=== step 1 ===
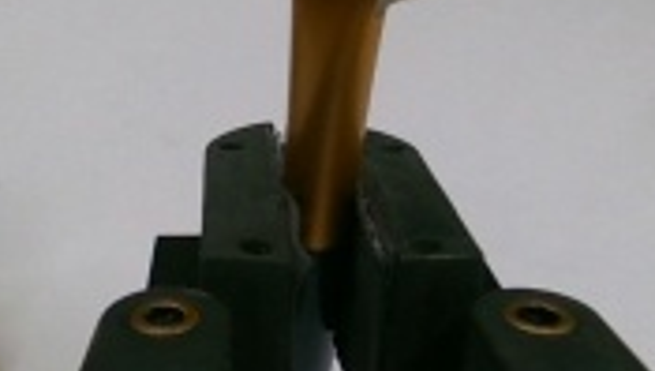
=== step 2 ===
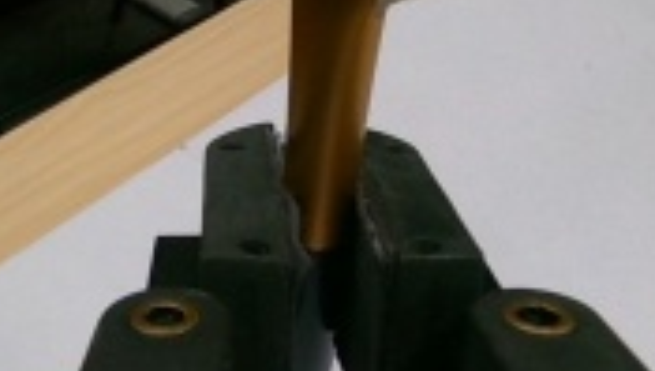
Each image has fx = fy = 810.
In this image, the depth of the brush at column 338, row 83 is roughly 8.9 cm.
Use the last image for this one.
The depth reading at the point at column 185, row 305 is 7.4 cm.
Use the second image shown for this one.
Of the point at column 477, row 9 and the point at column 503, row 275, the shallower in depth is the point at column 503, row 275.
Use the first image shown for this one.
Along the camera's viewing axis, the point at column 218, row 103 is 31.2 cm out.
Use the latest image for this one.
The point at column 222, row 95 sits 46.8 cm from the camera.
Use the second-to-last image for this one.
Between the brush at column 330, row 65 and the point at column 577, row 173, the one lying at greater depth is the point at column 577, row 173.
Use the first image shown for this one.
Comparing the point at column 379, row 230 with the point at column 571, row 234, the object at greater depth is the point at column 571, row 234.
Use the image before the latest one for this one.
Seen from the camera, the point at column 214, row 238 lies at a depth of 8.2 cm.
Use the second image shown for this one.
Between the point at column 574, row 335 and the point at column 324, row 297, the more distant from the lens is the point at column 324, row 297.
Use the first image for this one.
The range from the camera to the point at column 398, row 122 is 30.5 cm.
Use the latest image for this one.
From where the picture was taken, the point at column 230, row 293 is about 8.1 cm away.
